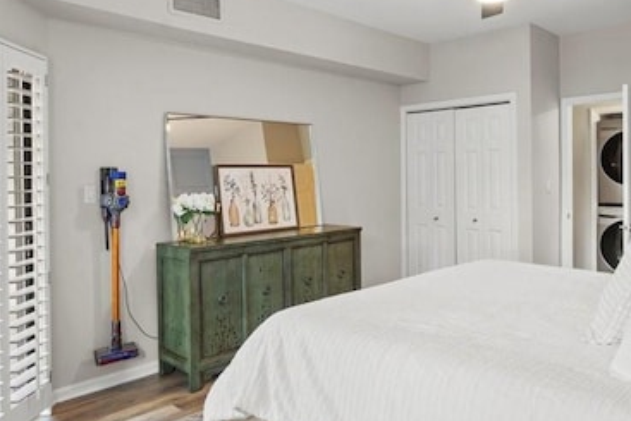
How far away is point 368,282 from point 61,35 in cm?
328

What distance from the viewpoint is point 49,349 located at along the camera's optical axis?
309 centimetres

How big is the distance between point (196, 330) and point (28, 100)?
160 centimetres

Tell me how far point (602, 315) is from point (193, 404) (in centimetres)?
234

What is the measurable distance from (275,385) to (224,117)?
250 cm

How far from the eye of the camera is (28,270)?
2.94 metres

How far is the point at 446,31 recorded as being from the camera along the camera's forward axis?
14.9 feet

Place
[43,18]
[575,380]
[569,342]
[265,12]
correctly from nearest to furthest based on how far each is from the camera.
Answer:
1. [575,380]
2. [569,342]
3. [43,18]
4. [265,12]

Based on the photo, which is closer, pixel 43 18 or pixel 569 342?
pixel 569 342

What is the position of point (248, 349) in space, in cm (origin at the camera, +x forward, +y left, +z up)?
(204, 24, -51)

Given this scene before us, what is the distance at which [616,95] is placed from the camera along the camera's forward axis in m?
4.35

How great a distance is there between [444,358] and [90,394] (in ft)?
8.55

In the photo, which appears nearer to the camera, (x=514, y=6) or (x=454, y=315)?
(x=454, y=315)

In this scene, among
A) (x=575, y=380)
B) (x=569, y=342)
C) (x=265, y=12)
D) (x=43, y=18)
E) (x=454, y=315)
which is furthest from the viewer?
(x=265, y=12)

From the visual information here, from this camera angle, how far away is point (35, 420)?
3.00m

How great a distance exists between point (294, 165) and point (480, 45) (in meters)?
2.03

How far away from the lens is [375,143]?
5.10 m

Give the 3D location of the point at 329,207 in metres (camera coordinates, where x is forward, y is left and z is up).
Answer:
(4.70, -0.13, 0.04)

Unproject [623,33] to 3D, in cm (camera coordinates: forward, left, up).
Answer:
(424, -262, 151)

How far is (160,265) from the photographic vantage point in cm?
363

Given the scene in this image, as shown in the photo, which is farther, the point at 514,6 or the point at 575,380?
the point at 514,6

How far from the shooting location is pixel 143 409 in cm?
312

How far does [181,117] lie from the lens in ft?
12.2
